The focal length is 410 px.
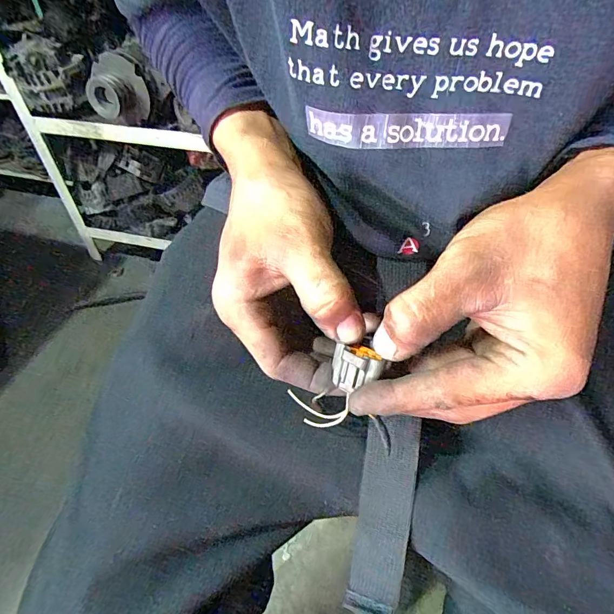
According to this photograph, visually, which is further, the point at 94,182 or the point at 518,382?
the point at 94,182

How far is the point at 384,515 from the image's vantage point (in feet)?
0.829

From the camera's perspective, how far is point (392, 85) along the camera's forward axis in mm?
201

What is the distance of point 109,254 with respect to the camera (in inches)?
52.92

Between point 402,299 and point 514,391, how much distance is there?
6.1 cm

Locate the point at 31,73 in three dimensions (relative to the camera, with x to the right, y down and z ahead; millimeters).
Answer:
(-618, -522, 921)

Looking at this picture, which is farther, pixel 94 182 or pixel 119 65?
pixel 94 182

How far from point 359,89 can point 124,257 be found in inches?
51.87

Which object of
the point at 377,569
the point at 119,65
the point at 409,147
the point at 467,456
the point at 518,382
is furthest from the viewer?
the point at 119,65

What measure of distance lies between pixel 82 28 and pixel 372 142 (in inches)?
47.30

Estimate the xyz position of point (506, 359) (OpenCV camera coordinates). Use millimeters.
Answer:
(86, 23, 178)

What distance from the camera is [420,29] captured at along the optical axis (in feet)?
0.621

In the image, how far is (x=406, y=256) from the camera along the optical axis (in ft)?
0.893

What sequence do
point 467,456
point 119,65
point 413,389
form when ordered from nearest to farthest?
point 413,389
point 467,456
point 119,65

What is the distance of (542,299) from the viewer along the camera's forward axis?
0.555 feet

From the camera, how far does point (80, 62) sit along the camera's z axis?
3.260 feet

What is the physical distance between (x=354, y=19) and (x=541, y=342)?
163 mm

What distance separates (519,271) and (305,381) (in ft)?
0.396

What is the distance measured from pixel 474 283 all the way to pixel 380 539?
6.80 inches

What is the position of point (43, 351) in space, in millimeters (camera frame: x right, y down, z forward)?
(-693, 117, 1082)

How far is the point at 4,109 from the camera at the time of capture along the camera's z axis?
1.673 m

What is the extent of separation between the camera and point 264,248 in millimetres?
210

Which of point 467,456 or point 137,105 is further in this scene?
point 137,105
